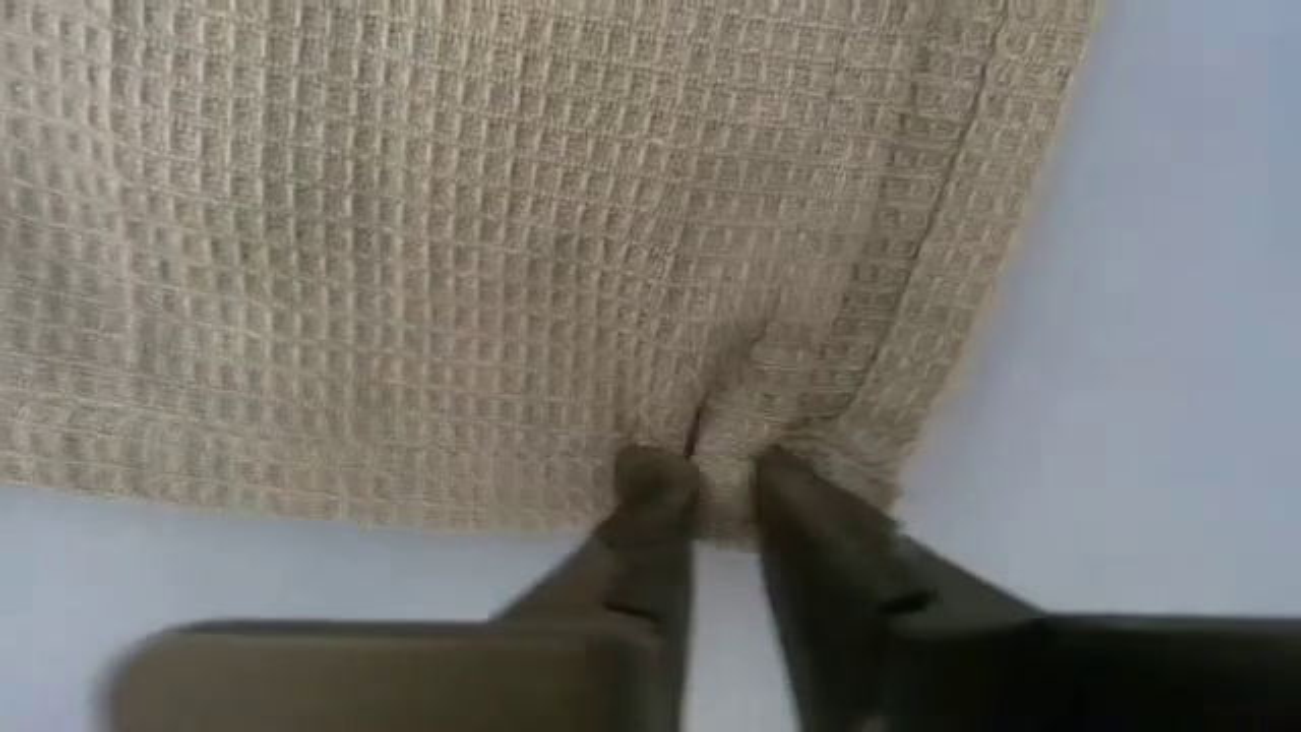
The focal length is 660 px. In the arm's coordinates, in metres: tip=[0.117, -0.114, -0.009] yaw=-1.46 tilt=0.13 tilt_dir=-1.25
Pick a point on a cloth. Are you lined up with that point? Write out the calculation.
Cloth: pixel (436, 245)
Going straight down, the gripper lands at: (716, 487)
Gap right in the image: about -0.042 m
Gap up in the image: about 0.040 m
Image right, in the arm's axes = (cos(yaw), sin(yaw)) = (cos(-1.46), sin(-1.46)) = (0.111, -0.994)
Image up, in the arm's axes = (-sin(yaw), cos(yaw)) = (0.994, 0.111)
Move = gap right * image right + gap up * image up = -0.042 * (0.111, -0.994) + 0.040 * (0.994, 0.111) = (0.035, 0.046) m
New position = tip + move = (0.117, -0.114) + (0.035, 0.046) = (0.152, -0.068) m
Distance to move = sqrt(0.035^2 + 0.046^2) = 0.058 m
Lined up (within 0.02 m)? 0.058 >= 0.02, so no
